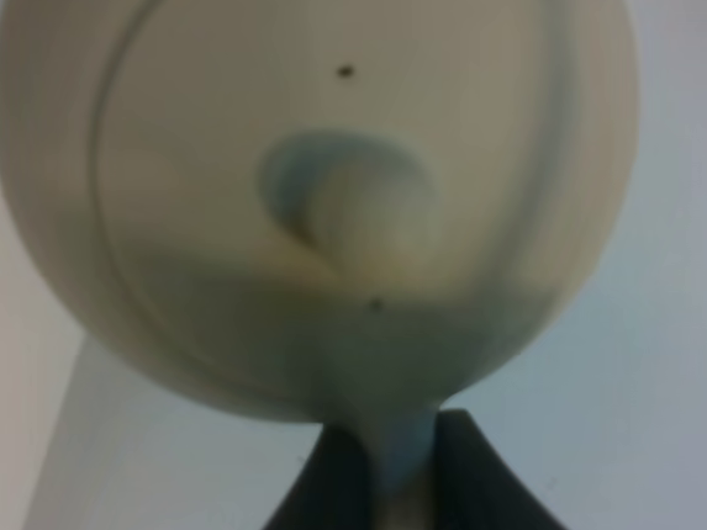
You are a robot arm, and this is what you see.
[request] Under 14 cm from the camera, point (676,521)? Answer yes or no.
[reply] no
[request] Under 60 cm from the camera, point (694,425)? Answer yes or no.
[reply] yes
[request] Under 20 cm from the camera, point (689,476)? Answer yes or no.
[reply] no
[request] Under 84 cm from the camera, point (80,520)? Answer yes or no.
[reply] yes
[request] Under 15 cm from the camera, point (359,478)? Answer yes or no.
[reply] yes
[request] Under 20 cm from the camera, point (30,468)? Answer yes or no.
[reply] no
